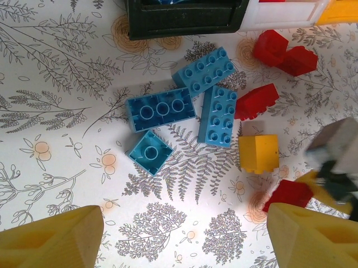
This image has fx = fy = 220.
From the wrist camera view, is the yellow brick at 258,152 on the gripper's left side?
nope

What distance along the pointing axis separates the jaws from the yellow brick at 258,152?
Around 136 millimeters forward.

